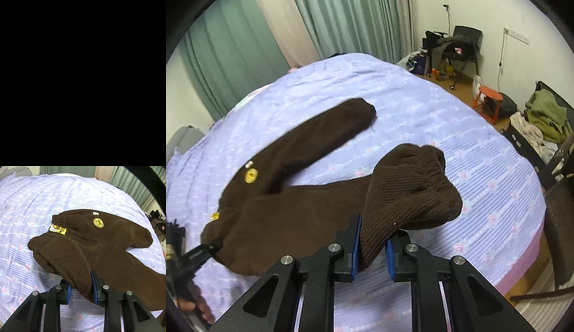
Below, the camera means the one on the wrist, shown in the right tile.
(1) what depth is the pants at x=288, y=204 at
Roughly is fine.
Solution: approximately 9 inches
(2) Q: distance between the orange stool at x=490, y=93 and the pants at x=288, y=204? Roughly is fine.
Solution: approximately 62 inches
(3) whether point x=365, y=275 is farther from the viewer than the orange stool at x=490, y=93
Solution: no
